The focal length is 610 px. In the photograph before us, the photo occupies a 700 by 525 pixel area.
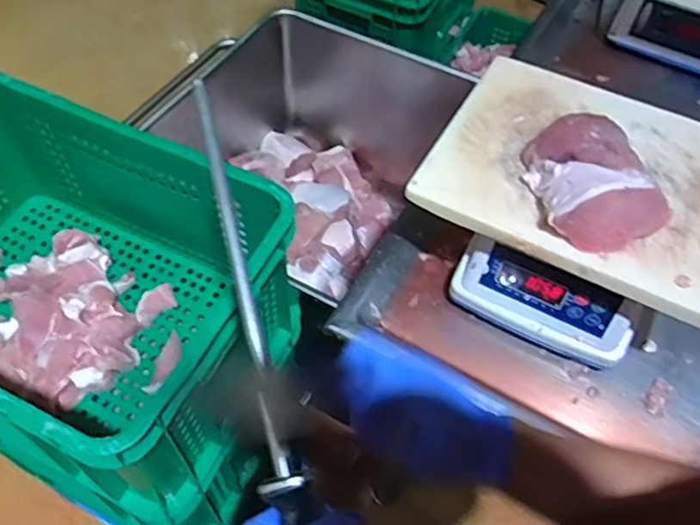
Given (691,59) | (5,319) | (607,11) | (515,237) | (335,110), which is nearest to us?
(515,237)

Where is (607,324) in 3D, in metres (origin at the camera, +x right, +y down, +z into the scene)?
(0.315, 0.076, 0.754)

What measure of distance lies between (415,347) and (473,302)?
9.7 cm

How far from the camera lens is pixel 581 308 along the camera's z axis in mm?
762

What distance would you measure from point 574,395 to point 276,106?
4.037ft

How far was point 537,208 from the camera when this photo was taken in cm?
72.0

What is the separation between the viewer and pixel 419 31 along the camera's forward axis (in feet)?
4.822

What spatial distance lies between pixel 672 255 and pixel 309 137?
4.131ft

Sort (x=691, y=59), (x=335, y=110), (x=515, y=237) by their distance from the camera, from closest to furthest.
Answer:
(x=515, y=237)
(x=691, y=59)
(x=335, y=110)

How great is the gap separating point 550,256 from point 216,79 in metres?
1.222

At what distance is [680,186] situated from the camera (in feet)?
2.482

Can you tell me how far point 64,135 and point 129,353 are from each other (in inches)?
12.41

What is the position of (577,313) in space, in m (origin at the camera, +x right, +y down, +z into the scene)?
(0.283, 0.063, 0.765)

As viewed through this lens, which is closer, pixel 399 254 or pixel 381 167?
pixel 399 254

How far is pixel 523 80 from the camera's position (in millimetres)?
862

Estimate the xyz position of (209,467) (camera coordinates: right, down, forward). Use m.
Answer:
(-0.184, 0.269, 0.805)

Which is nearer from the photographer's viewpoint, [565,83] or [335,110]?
[565,83]

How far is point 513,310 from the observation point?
0.792 m

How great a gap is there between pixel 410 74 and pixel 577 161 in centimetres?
93.6

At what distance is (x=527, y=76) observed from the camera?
2.837 feet

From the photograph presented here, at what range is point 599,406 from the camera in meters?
0.782

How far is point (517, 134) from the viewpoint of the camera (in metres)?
0.804

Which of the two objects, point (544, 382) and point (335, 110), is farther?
point (335, 110)
